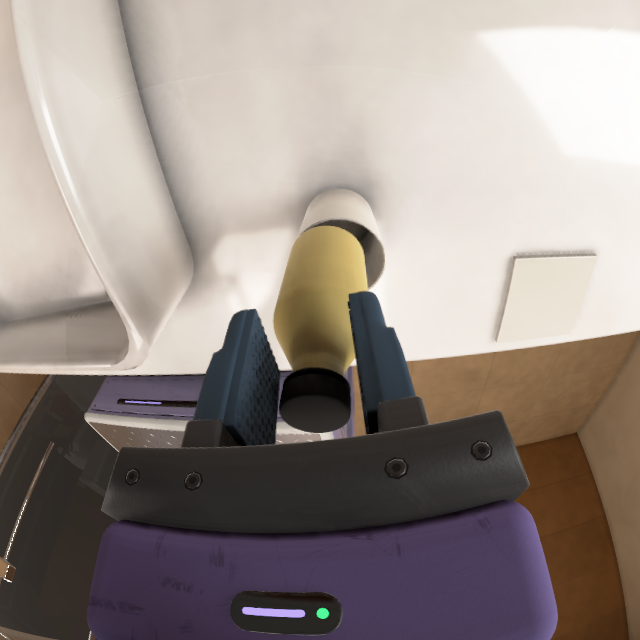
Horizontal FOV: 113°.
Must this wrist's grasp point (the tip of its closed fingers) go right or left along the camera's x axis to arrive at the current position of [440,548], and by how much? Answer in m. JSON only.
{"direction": "right", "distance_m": 0.024}

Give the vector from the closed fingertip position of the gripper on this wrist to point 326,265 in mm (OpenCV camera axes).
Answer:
(7, -35, 36)

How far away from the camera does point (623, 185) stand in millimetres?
235

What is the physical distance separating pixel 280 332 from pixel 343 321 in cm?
3.2

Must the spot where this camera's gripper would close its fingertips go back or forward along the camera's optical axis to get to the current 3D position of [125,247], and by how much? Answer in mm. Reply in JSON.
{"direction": "forward", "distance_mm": 92}

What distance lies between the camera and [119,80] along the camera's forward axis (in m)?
0.188

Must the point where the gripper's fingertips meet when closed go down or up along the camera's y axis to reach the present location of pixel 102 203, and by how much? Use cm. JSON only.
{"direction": "up", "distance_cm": 9.4}

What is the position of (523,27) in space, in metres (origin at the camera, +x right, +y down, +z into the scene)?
(0.181, -0.259, 0.161)

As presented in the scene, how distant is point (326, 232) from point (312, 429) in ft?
0.397

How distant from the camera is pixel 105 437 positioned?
24.59 inches

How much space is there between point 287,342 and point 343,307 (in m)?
0.031

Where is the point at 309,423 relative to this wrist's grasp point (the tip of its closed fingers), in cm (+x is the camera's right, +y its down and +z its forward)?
(-0.1, 3.6, 0.0)

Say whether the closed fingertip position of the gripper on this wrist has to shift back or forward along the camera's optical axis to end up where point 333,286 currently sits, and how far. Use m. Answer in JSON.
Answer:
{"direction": "forward", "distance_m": 0.022}

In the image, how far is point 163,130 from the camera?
0.818 feet

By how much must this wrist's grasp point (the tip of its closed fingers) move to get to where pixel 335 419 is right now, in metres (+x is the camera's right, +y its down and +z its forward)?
(0.010, 0.034, -0.003)

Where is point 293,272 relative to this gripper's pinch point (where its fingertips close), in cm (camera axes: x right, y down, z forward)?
(-1.0, -3.2, 4.1)

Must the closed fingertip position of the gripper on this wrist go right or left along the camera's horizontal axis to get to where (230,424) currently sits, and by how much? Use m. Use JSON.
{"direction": "left", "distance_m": 0.020}

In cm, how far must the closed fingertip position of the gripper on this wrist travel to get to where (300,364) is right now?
1.4

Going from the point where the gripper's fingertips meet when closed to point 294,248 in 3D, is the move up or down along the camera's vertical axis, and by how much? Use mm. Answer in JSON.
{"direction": "up", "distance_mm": 53}

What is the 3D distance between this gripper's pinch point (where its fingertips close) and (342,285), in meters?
0.037
